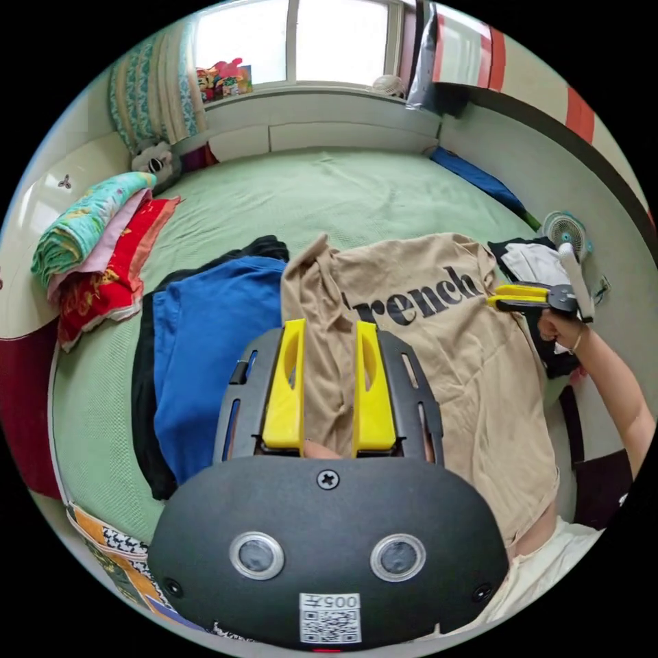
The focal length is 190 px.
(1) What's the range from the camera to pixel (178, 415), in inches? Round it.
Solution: approximately 6 in
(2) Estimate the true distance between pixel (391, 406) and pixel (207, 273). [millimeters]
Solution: approximately 293 mm
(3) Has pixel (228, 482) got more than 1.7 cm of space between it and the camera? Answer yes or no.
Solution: yes
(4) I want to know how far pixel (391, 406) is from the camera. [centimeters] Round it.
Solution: approximately 7 cm
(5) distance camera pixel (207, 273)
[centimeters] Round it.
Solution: approximately 24 cm
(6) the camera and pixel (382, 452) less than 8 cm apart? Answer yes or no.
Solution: yes
